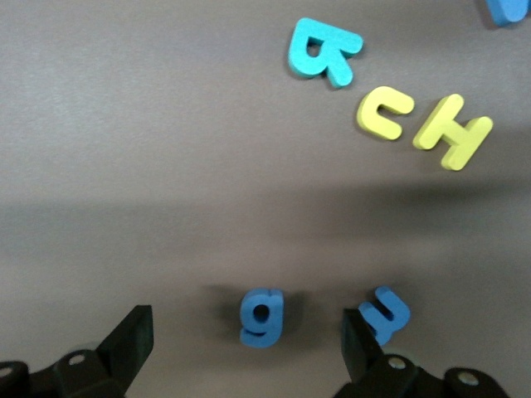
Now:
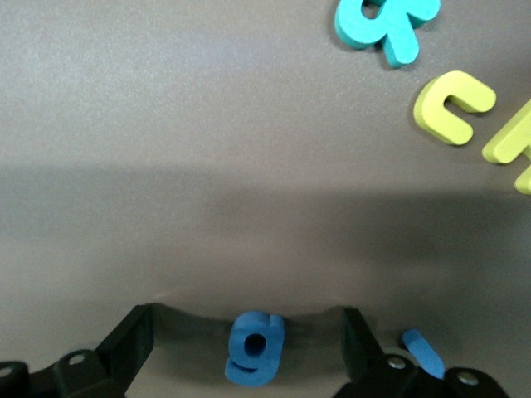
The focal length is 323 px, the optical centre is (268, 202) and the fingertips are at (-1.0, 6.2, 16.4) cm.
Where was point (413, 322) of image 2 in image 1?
[382, 280]
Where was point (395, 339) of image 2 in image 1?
[370, 295]
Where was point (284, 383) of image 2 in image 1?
[289, 343]
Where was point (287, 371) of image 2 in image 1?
[289, 332]
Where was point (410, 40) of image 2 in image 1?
[345, 68]
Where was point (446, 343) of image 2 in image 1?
[410, 293]
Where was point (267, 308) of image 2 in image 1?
[267, 283]
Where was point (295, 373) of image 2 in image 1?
[296, 333]
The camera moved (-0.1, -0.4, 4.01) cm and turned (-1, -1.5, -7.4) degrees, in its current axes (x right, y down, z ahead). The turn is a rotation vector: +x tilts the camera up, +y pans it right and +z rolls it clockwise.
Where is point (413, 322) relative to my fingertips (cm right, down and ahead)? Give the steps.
In image 1: (382, 280)
Lens distortion: small
With the camera's turn undone = (382, 280) rotated by (1, 1.5, 7.4) degrees = (380, 289)
Shift in x = 380 - 413 = -33 px
Pixels from centre = 380 - 268 = 112 px
Depth = (focal length · move right - pixels from centre · move ahead) / shift = (323 · (-0.1) - 112 · 4.01) / (-33) = (-32.3 - 449.12) / (-33) = -481.42 / (-33) = 14.6 cm
Right of the camera ≈ 6.7 cm
Down from the camera ≈ 5.5 cm
From the fingertips = (right, down, depth) - fingertips = (6.7, 5.5, 14.6) - (-1.0, 6.2, 16.4) = (7.7, -0.7, -1.8) cm
Is that point where the fingertips would close? no
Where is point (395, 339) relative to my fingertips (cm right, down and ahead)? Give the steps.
In image 1: (370, 295)
Lens distortion: small
With the camera's turn undone = (370, 295) rotated by (1, 1.5, 7.4) degrees = (366, 303)
Shift in y = 303 - 339 = -36 px
Pixels from centre = 303 - 202 = 101 px
Depth = (focal length · move down - pixels from centre · move ahead) / shift = (323 · (-0.4) - 101 · 4.01) / (-36) = (-129.2 - 405.01) / (-36) = -534.21 / (-36) = 14.8 cm
Right of the camera = (x - centre x) · depth / focal length = (395 - 268) · 14.8 / 323 = 5.8 cm
Down from the camera = (y - centre y) · depth / focal length = (339 - 202) · 14.8 / 323 = 6.3 cm
From the fingertips = (right, down, depth) - fingertips = (5.8, 6.3, 14.8) - (-1.0, 6.2, 16.4) = (6.8, 0.1, -1.6) cm
Is that point where the fingertips would close? no
